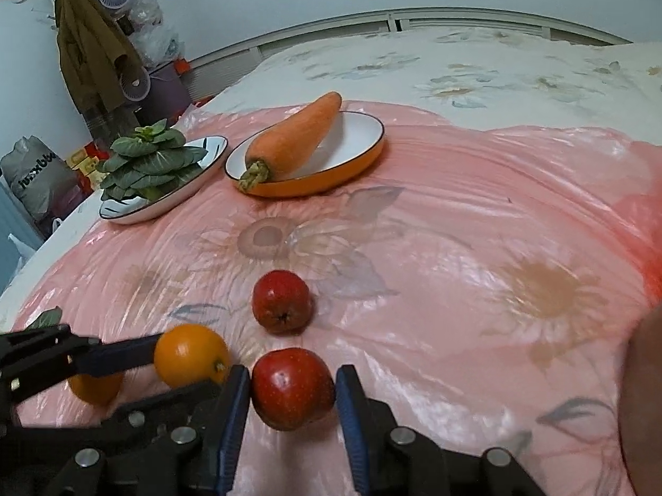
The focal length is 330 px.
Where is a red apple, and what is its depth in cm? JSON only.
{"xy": [293, 391], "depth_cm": 11.2}
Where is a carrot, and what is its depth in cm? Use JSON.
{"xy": [288, 144], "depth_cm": 27.4}
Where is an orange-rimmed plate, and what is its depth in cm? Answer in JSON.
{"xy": [352, 144], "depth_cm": 30.1}
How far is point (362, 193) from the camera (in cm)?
25.4
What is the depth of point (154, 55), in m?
1.46
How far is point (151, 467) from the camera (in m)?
0.06
